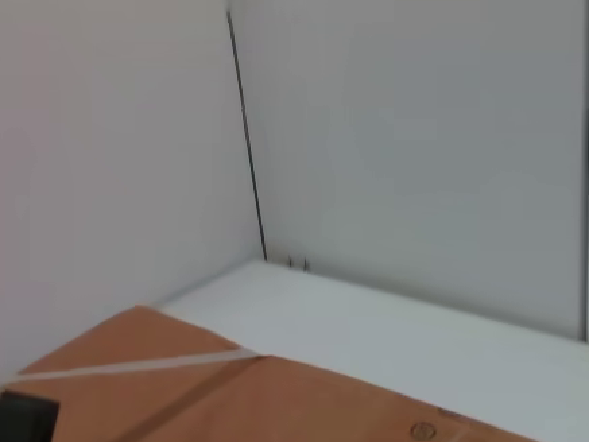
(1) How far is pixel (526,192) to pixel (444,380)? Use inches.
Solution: Approximately 7.2 in.
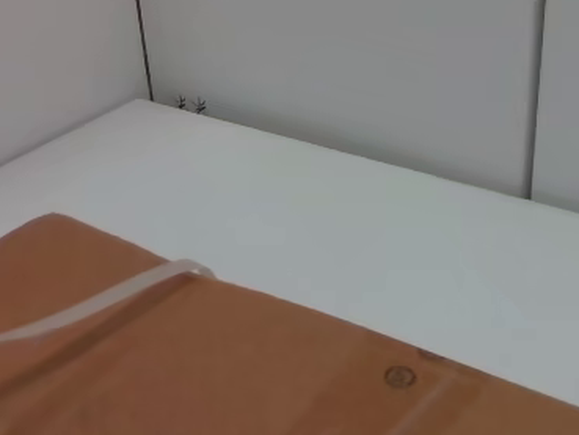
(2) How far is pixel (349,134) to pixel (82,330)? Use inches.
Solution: Approximately 12.6 in.
